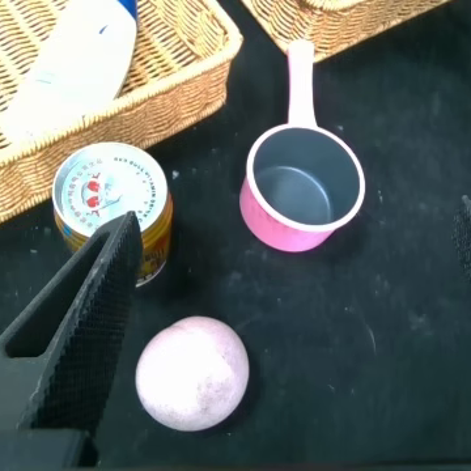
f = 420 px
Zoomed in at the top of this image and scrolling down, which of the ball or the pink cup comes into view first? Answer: the pink cup
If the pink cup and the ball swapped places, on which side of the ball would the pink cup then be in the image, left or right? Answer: left
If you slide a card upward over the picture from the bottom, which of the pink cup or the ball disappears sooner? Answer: the ball
